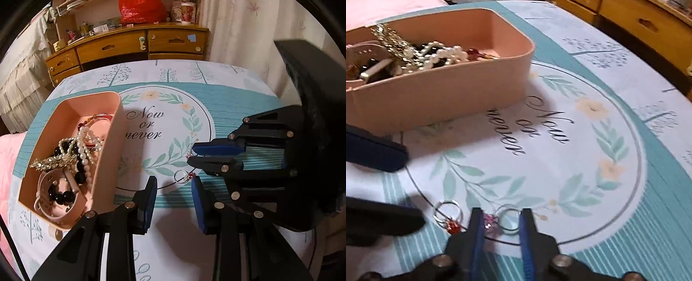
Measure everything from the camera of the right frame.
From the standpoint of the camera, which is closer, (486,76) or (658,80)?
(486,76)

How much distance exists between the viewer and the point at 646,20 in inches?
26.59

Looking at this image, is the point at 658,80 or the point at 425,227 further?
the point at 658,80

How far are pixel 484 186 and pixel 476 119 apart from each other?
60mm

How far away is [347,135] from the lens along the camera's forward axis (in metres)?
0.089

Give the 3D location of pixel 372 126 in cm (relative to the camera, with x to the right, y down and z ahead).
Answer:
(-10.2, -1.1, 14.4)

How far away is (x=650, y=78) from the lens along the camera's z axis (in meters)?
0.287

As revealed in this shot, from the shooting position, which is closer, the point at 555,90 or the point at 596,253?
the point at 596,253

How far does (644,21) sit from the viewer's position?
684 millimetres

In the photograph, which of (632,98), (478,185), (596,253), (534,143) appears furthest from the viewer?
(632,98)

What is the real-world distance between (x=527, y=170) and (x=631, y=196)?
78 millimetres

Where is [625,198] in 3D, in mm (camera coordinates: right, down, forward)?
(76, 40, 151)

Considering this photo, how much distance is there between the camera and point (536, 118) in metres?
0.192

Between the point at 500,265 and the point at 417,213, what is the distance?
0.171ft

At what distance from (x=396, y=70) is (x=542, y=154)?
0.435 ft

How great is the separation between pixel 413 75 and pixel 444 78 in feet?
0.070

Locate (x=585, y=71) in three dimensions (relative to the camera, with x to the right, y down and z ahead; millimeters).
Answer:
(77, -80, 260)

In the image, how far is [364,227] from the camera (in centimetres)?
7.1

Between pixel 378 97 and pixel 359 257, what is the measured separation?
0.099m

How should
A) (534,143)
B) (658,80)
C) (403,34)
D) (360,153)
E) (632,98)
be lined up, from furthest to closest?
(658,80), (632,98), (403,34), (534,143), (360,153)

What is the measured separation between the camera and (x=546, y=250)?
0.087m

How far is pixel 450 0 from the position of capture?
2096 millimetres

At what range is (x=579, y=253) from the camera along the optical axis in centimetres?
12.2
